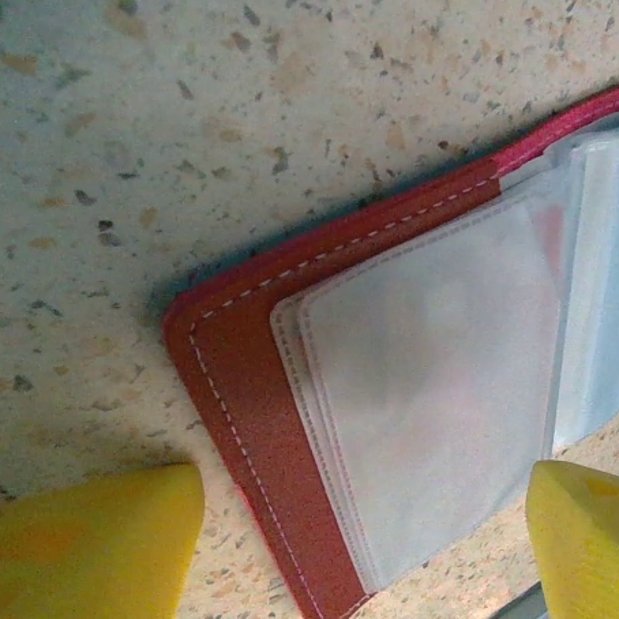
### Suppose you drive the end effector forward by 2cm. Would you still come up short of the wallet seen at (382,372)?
nope

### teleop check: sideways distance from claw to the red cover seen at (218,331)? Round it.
left: 2cm

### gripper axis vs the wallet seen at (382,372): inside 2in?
yep

